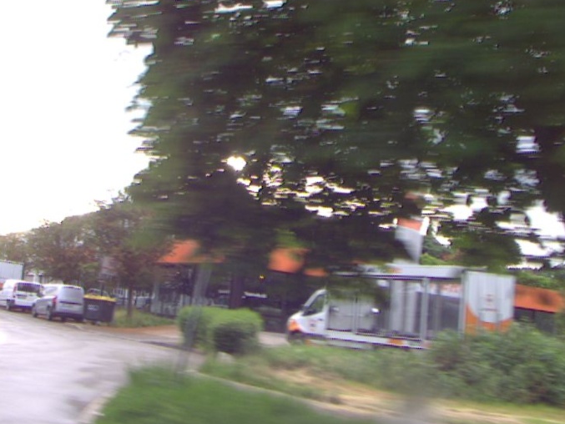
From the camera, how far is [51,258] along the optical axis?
49.2m

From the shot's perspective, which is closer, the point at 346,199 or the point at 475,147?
the point at 475,147

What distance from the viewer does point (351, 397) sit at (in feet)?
53.0

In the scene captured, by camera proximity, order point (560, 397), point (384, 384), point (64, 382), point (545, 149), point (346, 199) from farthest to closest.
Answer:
point (560, 397) > point (384, 384) > point (64, 382) > point (346, 199) > point (545, 149)

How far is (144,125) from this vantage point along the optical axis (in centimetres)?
889

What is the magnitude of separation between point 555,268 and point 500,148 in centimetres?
437

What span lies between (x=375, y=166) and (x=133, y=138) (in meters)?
3.98

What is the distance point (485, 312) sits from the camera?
23.6 metres

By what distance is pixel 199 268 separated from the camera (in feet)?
31.3

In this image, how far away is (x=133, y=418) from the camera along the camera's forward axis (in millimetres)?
9134

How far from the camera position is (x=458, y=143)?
472cm

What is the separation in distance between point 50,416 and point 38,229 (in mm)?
41766

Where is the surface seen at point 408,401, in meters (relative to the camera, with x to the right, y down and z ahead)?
(2.65, 3.83, 17.21)

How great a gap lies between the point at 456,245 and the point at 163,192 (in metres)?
5.73

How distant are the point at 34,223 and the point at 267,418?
4299 centimetres

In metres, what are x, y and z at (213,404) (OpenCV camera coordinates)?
(-0.91, 2.41, 10.51)

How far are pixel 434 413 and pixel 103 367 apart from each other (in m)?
6.90

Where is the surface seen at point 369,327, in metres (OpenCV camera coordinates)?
(2.98, 3.85, 28.47)

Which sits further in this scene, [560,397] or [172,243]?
[560,397]

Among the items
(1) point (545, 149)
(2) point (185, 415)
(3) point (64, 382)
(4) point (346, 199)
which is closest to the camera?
(1) point (545, 149)

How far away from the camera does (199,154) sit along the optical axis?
24.3ft

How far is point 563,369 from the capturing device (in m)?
20.9

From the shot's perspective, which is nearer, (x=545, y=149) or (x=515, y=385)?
(x=545, y=149)
